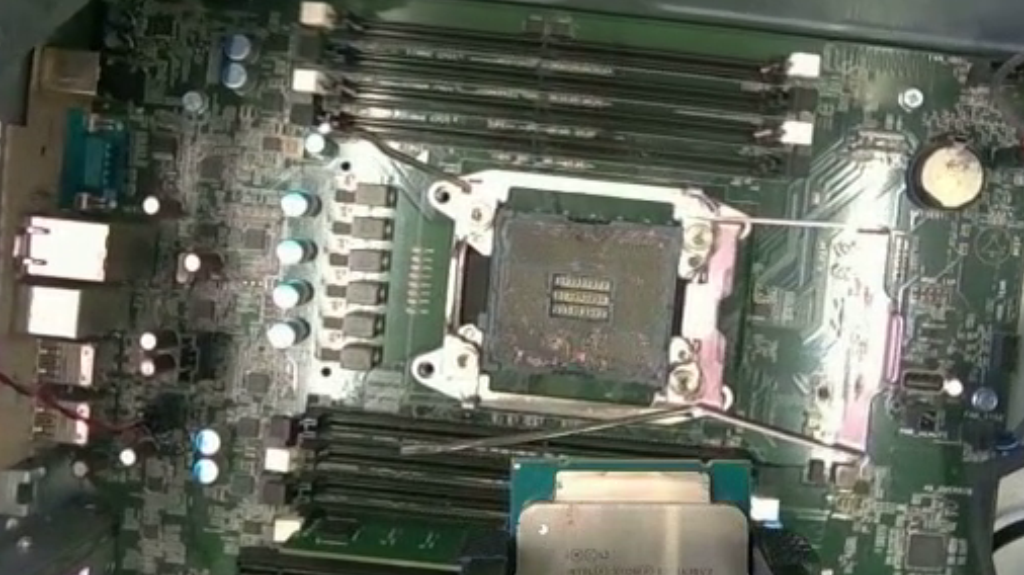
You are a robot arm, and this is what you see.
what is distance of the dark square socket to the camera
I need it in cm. 25.8 cm
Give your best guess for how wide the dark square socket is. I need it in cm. 5.9 cm
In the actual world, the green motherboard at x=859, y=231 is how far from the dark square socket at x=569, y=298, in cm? 9.7 cm
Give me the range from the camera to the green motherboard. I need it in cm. 26.2 cm
